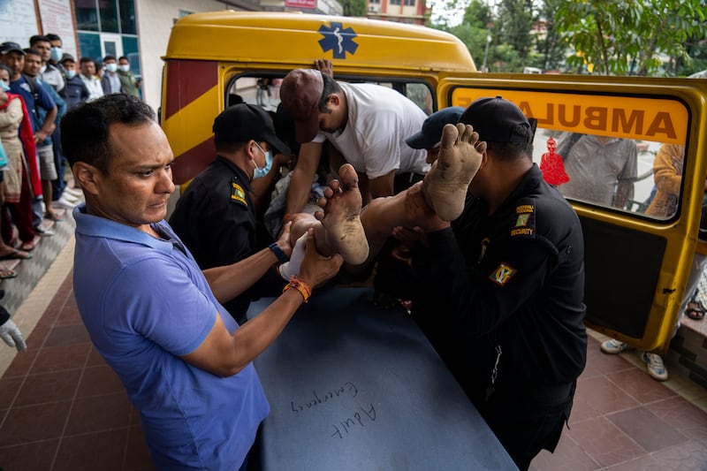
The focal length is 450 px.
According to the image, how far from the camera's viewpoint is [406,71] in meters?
2.75

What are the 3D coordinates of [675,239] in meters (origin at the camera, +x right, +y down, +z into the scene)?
(1.29, 0.02, 1.80)

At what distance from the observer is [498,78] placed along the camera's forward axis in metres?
2.30

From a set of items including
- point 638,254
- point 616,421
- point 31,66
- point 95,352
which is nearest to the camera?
point 638,254

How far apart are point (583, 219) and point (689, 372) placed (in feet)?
6.26

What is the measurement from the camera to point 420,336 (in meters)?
1.86

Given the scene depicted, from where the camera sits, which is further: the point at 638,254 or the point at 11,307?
the point at 11,307

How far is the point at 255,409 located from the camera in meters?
1.34

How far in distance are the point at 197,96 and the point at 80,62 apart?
7.18m

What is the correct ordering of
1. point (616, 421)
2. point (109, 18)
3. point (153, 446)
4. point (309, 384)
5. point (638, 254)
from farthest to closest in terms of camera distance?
point (109, 18), point (616, 421), point (638, 254), point (309, 384), point (153, 446)

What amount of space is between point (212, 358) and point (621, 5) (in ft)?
15.0

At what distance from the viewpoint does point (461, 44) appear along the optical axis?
2.90m

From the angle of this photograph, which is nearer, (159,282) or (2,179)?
(159,282)

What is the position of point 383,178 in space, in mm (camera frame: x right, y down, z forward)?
(159, -295, 2350)

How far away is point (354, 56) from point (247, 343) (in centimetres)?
204

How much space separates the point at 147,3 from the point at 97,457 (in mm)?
13074

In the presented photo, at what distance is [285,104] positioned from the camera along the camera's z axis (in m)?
2.17

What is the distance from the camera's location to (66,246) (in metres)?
5.05

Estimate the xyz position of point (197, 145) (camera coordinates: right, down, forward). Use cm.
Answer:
(-88, -51, 254)

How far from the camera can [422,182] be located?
1575 mm

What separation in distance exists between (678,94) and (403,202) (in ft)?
3.63

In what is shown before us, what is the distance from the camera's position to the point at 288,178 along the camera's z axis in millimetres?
2662

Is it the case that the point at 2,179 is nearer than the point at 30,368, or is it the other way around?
the point at 30,368
